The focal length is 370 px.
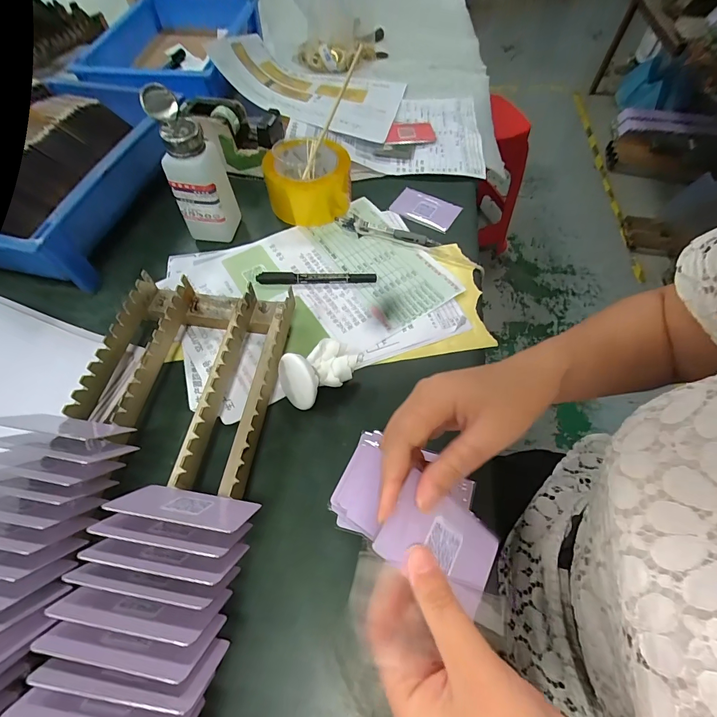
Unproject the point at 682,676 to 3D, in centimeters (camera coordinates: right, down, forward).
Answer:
(14.1, 13.9, 16.2)

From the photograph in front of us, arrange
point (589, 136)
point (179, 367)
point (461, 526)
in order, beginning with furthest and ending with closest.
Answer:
point (589, 136) > point (179, 367) > point (461, 526)

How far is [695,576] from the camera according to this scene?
17.8 centimetres

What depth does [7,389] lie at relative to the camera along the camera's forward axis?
1.166 ft

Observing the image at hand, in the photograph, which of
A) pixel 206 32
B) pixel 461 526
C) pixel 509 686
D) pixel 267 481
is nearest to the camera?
pixel 509 686

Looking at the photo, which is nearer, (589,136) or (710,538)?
(710,538)

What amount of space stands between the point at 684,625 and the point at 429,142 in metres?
0.585

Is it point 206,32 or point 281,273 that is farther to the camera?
point 206,32

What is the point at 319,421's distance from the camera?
0.343 m

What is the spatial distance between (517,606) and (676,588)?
207 millimetres

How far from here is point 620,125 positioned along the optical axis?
1.704 metres

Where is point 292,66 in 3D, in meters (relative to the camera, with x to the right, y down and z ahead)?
(-0.124, -0.549, 0.697)

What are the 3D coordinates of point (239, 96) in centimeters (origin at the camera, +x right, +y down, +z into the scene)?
(-17.0, -37.3, 52.8)

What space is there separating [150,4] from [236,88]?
0.340 meters

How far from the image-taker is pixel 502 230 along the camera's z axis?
1.436m

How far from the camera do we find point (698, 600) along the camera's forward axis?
0.171m

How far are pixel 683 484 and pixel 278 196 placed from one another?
46.7 centimetres

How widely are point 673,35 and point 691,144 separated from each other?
0.391 m

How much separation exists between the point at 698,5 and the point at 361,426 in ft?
6.997

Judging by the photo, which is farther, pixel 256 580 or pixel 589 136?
pixel 589 136

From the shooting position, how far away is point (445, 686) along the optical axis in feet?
0.592

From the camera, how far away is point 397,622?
0.669ft

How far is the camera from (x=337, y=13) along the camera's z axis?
62.3cm
